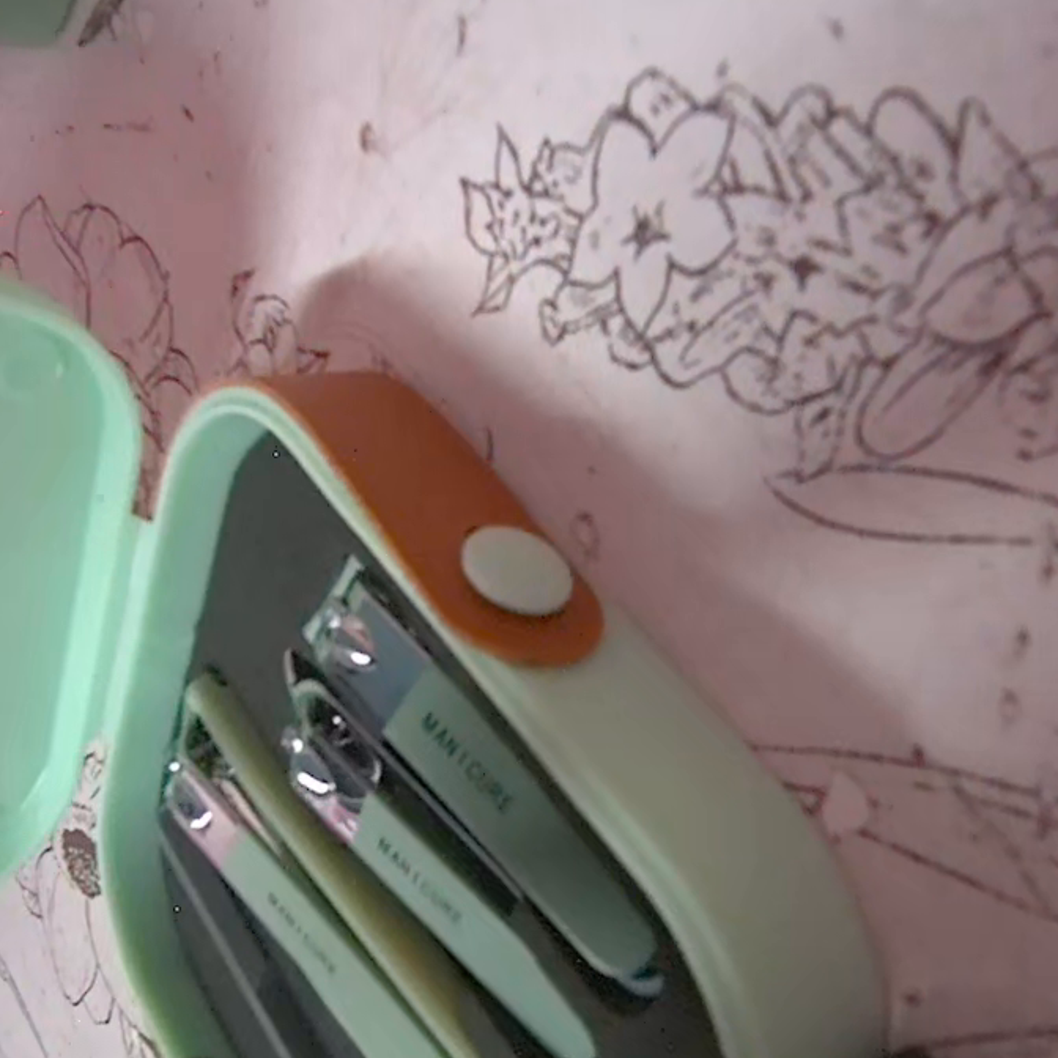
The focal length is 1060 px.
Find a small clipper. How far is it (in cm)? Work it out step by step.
Pixel: (444, 745)
Edge pixels: (321, 605), (658, 988)
Span in pixels = √((658 − 321)² + (988 − 605)²) = 510 px
Real span ≈ 5.2 cm
Distance from the camera = focal length × real span / span in pixels = 1060 × 5.2 / 510 = 10.8 cm
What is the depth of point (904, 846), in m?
0.093
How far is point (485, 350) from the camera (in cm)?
12.1
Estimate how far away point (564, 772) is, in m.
0.094
